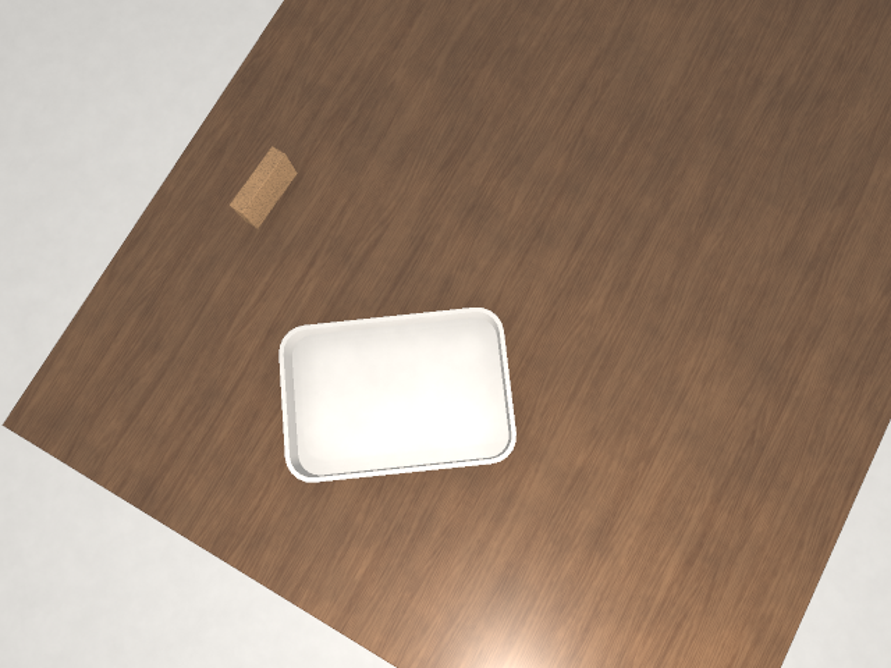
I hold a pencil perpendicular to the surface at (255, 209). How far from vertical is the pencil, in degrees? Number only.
89
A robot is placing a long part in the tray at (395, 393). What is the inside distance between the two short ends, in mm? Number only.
285
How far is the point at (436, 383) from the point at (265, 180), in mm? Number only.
360
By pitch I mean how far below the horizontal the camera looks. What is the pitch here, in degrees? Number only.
81
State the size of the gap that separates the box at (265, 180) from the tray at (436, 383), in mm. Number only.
170
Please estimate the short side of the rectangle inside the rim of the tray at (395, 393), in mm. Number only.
192
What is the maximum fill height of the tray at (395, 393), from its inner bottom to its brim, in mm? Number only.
42
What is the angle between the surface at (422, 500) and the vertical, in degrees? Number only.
90
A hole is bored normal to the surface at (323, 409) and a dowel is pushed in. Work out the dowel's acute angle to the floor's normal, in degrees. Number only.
0
